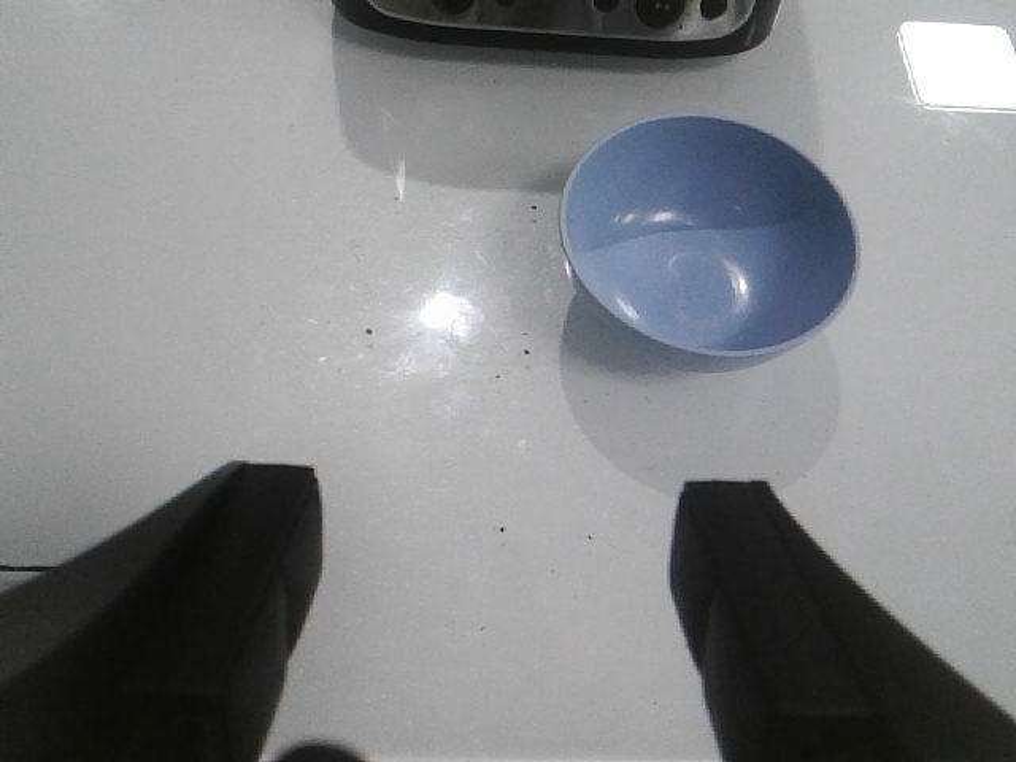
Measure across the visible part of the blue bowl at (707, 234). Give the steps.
Actual size ≈ 13.4 cm
Edges: (574, 168), (843, 302)
Apparent size = √((843 − 574)² + (302 − 168)²) = 301 px
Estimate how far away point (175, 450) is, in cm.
35.3
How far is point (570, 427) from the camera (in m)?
0.366
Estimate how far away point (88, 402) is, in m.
0.362
